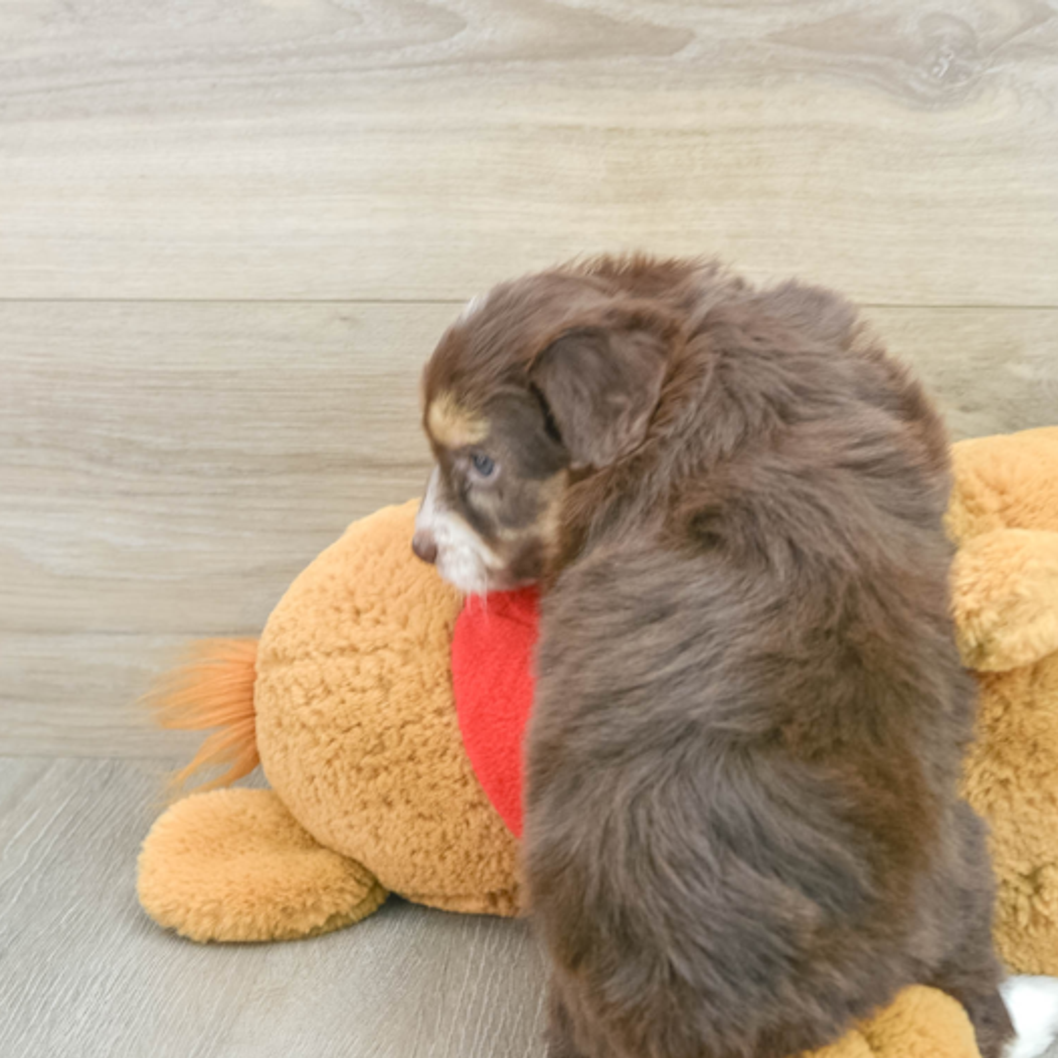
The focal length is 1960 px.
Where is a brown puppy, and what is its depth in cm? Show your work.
Pixel: (719, 658)
Edges: (628, 260), (803, 1044)
Apparent span = √((803 - 628)² + (1044 - 260)²) = 803 px
Real span ≈ 24.3 cm
Depth = focal length · real span / apparent span = 1960 · 24.3 / 803 = 59.3 cm
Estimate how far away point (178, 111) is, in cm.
78.9
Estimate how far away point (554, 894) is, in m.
0.591
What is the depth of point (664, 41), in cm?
75.8
